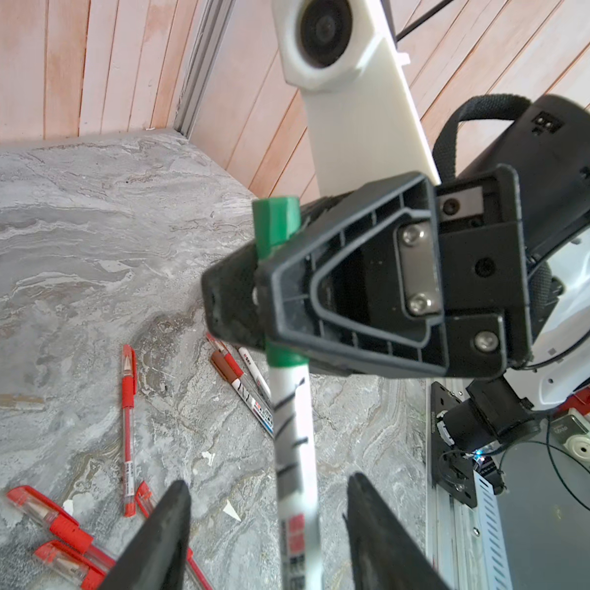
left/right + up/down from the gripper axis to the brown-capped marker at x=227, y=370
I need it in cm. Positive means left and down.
[4.8, 15.0]

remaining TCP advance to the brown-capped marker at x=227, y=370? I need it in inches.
9.6

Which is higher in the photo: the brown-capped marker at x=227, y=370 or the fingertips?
the brown-capped marker at x=227, y=370

